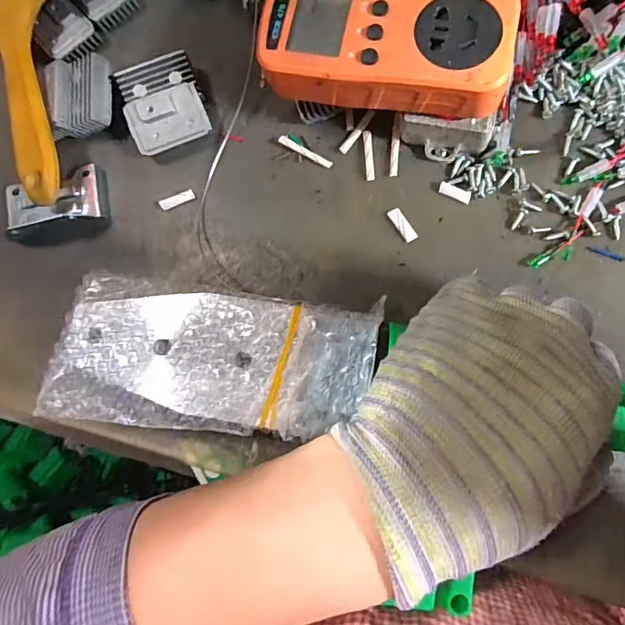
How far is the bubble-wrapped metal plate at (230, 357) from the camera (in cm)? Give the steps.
Endpoints: (56, 345), (374, 372)
True span: about 15.7 cm
Span in the image = sqrt((374 - 56)^2 + (372 - 345)^2) = 319 px
Focal length: about 460 px
Depth = focal length * true span / span in the image = 460 * 15.7 / 319 = 22.6 cm
